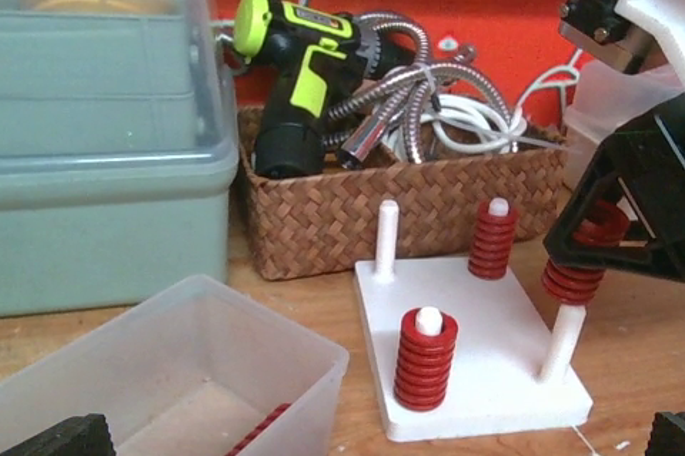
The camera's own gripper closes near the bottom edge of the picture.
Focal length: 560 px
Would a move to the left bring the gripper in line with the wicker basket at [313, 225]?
yes

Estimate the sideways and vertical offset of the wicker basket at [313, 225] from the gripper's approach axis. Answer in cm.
left: 4.9 cm, down: 9.0 cm

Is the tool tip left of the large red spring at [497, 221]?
yes

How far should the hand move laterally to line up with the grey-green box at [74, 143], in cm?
left: 17.8 cm

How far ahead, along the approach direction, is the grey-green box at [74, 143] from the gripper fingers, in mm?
about 242 mm

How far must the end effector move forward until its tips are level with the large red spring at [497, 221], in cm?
about 29.3 cm

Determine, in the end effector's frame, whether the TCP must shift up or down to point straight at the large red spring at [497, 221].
down

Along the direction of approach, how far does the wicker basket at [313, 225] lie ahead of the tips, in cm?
about 29.9 cm

